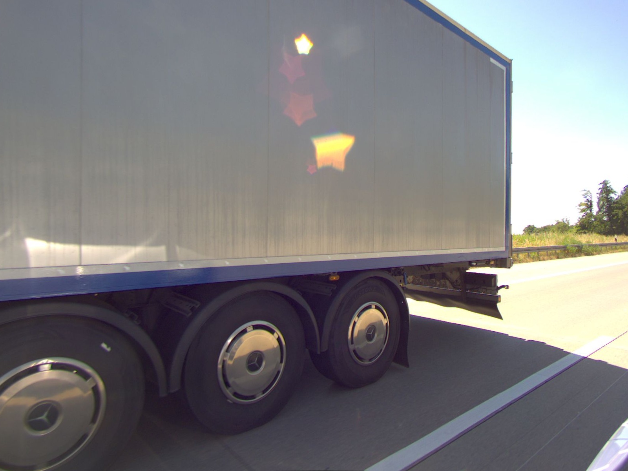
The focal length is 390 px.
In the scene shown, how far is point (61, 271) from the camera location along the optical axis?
80.1 inches

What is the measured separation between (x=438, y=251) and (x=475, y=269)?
6.10 ft

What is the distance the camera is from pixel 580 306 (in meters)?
7.64

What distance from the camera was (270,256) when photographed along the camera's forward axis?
3072 millimetres

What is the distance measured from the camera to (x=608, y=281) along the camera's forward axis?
11444mm

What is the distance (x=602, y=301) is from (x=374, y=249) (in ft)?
24.1

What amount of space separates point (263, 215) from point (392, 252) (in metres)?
1.37

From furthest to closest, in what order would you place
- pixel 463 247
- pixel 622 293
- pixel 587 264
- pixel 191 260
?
1. pixel 587 264
2. pixel 622 293
3. pixel 463 247
4. pixel 191 260

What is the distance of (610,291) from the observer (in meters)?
9.53

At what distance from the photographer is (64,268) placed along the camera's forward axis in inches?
80.7

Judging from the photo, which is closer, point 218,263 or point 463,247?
point 218,263

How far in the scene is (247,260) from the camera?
107 inches

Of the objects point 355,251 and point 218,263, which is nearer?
point 218,263

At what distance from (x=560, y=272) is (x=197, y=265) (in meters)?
15.0

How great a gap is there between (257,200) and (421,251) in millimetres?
1973

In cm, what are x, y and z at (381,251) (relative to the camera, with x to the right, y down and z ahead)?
(63, 14, 361)

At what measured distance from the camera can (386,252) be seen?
3.86 meters

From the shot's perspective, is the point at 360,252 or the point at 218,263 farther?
the point at 360,252

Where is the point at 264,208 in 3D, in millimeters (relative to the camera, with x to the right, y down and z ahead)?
(-390, -207, 3113)

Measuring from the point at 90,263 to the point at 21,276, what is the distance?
0.98ft

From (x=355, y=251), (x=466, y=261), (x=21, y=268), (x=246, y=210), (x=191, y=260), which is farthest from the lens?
(x=466, y=261)

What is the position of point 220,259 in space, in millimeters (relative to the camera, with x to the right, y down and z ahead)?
(-615, 152, 2579)

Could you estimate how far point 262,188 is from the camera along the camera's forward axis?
3086 mm
